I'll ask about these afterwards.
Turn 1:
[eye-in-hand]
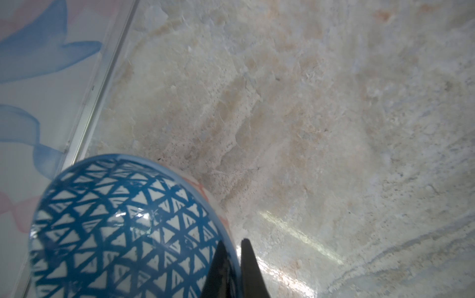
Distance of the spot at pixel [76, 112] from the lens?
0.17 m
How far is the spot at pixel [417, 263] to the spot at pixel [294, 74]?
0.17 m
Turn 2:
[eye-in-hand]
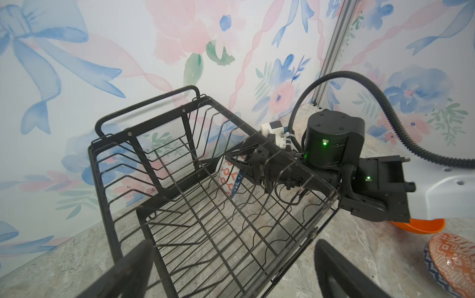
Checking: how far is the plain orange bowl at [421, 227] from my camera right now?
0.36 m
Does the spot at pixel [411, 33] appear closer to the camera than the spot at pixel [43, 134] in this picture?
No
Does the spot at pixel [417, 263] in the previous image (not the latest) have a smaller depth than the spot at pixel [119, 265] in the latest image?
No
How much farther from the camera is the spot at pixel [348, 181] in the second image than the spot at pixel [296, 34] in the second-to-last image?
0.11 m
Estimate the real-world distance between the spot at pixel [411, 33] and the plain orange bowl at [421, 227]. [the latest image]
0.50 m
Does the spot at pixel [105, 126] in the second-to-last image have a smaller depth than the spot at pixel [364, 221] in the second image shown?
Yes
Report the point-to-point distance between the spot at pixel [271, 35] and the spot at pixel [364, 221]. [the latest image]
0.51 m
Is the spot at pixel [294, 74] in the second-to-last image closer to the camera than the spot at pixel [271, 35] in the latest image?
Yes
